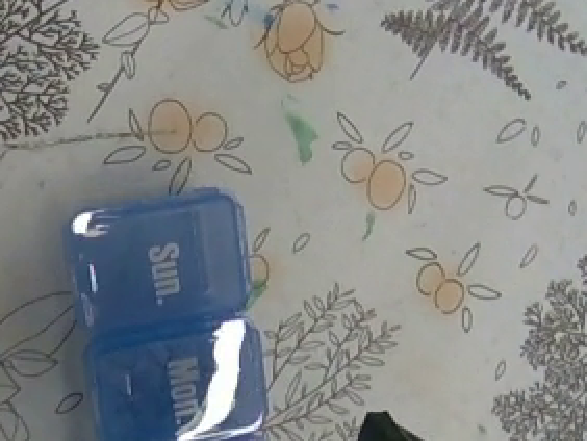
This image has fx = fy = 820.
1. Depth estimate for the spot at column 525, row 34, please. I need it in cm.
Depth: 24.3 cm.
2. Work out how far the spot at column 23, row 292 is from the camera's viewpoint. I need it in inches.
That's 7.3 in.
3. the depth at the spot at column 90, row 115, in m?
It's about 0.191 m away.
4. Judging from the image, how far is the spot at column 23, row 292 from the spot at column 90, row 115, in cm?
Around 4.4 cm, point to point.
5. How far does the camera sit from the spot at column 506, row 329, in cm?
24.4 cm.
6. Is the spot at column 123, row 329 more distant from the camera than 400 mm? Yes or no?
no
